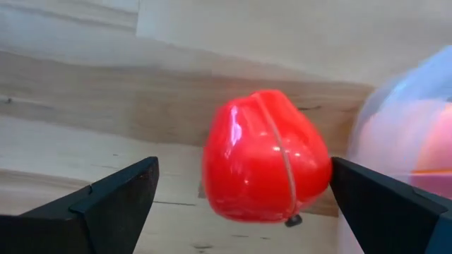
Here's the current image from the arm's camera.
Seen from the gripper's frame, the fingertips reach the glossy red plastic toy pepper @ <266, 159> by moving 5 millimeters right, 15 millimeters up and 19 millimeters back.
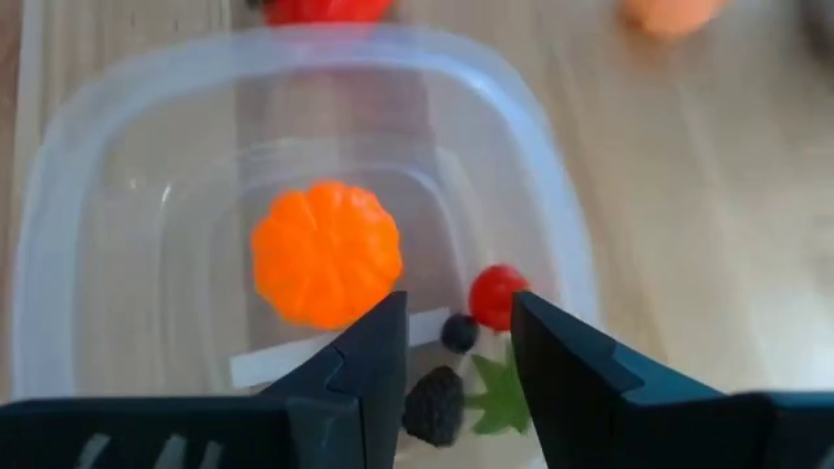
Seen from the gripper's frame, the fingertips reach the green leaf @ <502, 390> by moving 21 millimeters right, 63 millimeters down and 44 millimeters forward.
